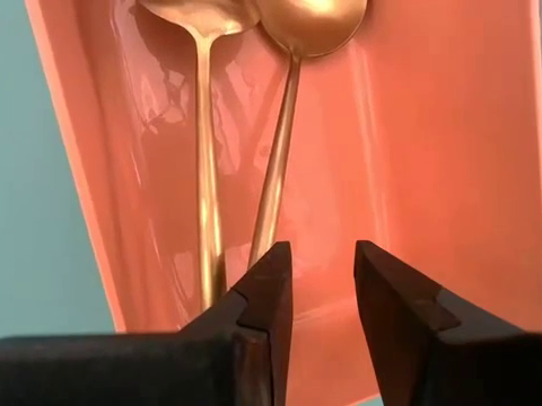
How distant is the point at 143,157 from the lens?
154 millimetres

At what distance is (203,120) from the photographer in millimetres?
147

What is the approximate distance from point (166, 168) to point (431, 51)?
0.117m

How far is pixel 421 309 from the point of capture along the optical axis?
6.6 centimetres

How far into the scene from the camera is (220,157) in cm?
16.3

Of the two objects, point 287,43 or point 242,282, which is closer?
point 242,282

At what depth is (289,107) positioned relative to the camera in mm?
163

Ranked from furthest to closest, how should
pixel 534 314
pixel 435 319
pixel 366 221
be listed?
pixel 366 221, pixel 534 314, pixel 435 319

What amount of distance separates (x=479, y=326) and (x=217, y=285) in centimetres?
9.0

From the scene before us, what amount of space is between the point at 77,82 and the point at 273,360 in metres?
0.101

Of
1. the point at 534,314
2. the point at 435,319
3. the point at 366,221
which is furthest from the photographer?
the point at 366,221

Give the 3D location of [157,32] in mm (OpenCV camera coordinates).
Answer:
(-46, -69, 150)

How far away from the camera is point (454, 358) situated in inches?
2.12

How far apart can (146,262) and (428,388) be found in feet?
0.398

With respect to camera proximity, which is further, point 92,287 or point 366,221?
point 366,221

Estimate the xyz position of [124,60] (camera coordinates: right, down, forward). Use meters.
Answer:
(-0.058, -0.057, 0.148)

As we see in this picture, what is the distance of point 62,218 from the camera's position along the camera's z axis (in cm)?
15.2

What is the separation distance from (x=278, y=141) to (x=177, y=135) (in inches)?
1.71

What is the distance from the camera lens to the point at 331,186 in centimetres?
17.7

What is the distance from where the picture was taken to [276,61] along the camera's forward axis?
16.4 cm

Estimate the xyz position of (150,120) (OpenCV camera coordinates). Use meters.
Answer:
(-0.049, -0.034, 0.153)

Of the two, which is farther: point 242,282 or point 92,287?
point 92,287

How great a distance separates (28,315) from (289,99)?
0.141 meters
